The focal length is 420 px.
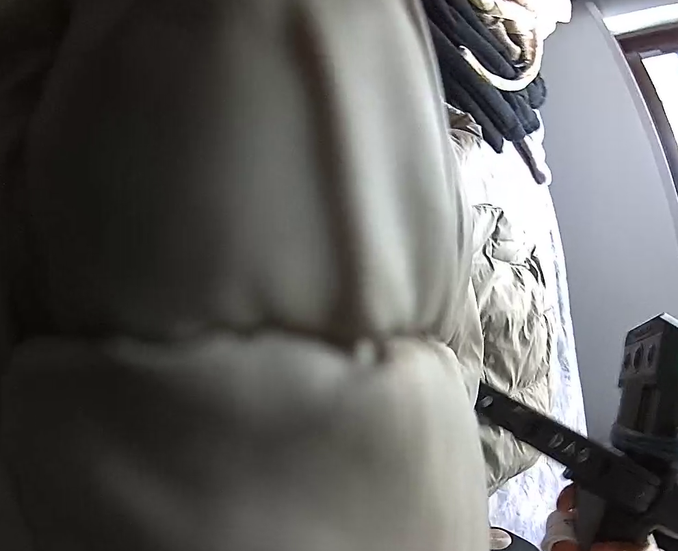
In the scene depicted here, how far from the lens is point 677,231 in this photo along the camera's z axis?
101.8 centimetres

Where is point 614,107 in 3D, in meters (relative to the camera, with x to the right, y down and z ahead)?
(0.919, -0.629, 1.151)

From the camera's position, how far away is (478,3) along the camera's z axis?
1.574 ft

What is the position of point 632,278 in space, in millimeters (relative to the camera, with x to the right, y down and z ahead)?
(910, -29, 1089)

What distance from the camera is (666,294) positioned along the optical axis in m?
1.023

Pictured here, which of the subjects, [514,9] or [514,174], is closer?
[514,9]

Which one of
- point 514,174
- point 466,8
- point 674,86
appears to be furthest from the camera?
point 674,86

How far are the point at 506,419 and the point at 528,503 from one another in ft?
1.005

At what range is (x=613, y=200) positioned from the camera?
114.0 centimetres

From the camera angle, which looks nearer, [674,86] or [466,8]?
[466,8]

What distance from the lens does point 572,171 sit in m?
1.227

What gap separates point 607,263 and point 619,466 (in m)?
1.189

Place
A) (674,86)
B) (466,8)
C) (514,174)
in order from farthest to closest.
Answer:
1. (674,86)
2. (514,174)
3. (466,8)

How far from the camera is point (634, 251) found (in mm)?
1091

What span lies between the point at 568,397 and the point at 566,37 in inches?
53.99

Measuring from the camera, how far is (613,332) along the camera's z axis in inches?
43.56

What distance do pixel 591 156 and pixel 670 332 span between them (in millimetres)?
1251

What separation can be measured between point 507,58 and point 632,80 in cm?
101.0

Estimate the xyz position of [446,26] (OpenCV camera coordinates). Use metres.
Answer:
(0.128, -0.327, 0.462)

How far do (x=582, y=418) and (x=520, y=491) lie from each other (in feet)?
1.274

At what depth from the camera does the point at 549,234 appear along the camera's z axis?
0.733 meters

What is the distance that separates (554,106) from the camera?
1269 millimetres
